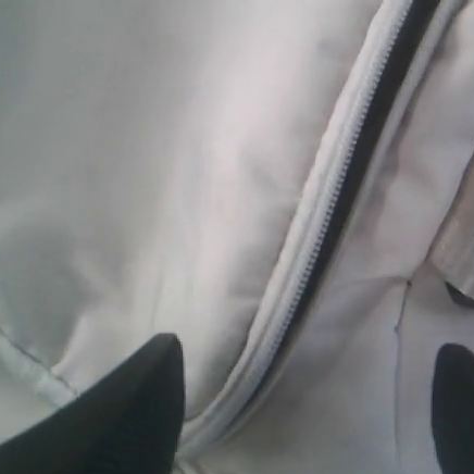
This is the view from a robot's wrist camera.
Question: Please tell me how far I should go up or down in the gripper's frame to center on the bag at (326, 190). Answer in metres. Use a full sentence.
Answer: The gripper's vertical error to the bag at (326, 190), expressed in its own frame, is 0.036 metres up.

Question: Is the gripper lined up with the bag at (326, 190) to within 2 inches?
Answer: Yes.

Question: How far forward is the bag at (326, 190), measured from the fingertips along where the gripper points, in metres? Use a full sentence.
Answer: The along-axis distance from the fingertips to the bag at (326, 190) works out to 0.030 metres.

